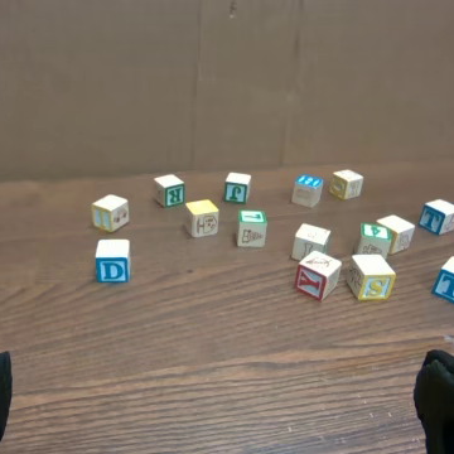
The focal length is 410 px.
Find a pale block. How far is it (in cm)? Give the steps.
Location: (313, 237)
Endpoints: (294, 240), (329, 247)
Apparent size = sqrt((329 - 294)^2 + (247 - 240)^2) = 36 px
True size: about 3.5 cm
Distance from the camera = focal length * true size / apparent size = 410 * 3.5 / 36 = 39.9 cm
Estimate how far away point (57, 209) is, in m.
0.512
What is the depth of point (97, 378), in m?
0.295
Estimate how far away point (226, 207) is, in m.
0.533
